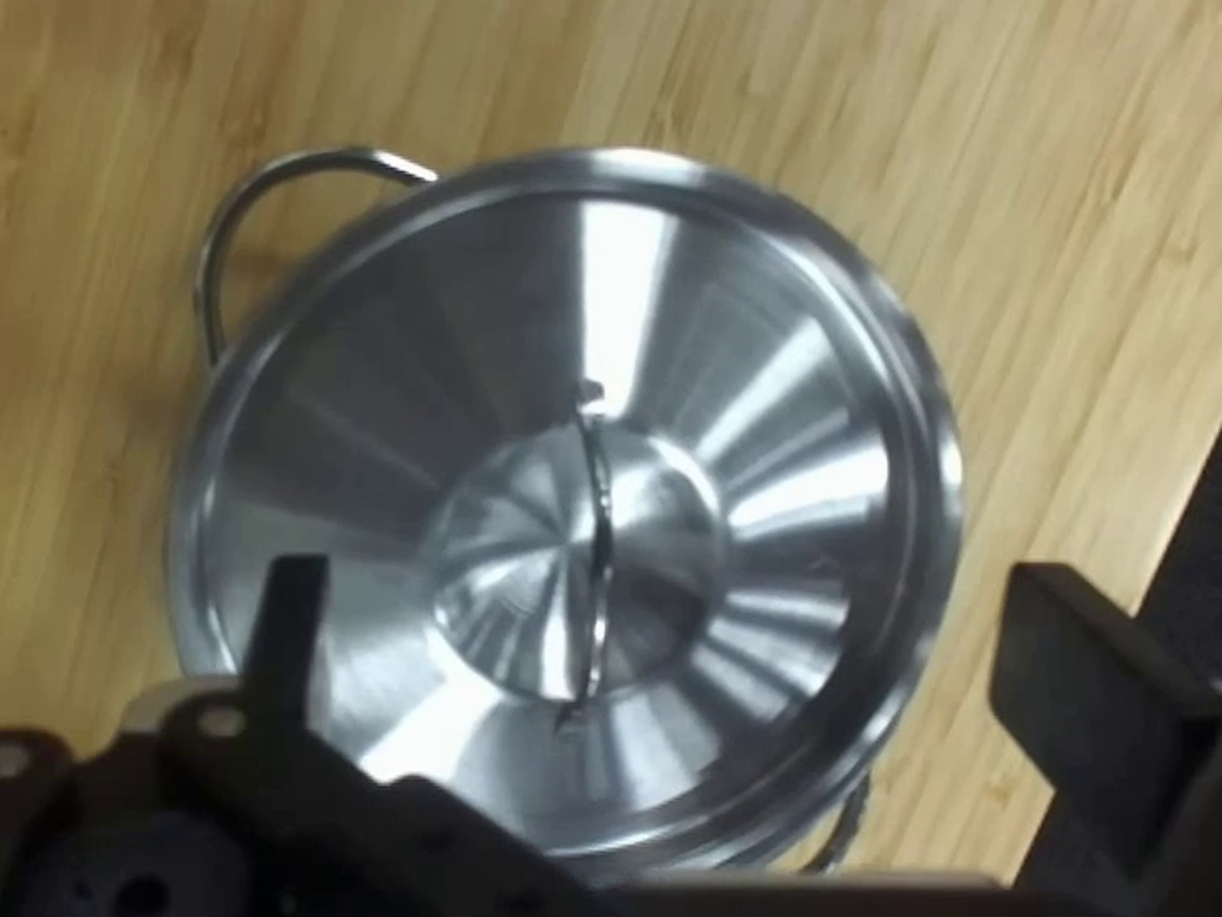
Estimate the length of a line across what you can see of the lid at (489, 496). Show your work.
True span ≈ 11.9 cm
Edges: (177, 461), (960, 551)
Span in the image = sqrt((960 - 177)^2 + (551 - 461)^2) = 788 px
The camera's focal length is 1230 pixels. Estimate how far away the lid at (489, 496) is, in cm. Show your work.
Distance = focal length * true span / span in the image = 1230 * 11.9 / 788 = 18.6 cm
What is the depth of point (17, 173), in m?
0.217
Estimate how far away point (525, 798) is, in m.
0.188
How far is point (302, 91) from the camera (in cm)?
21.9
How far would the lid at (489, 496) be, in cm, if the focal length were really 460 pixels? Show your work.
Distance = focal length * true span / span in the image = 460 * 11.9 / 788 = 6.9 cm
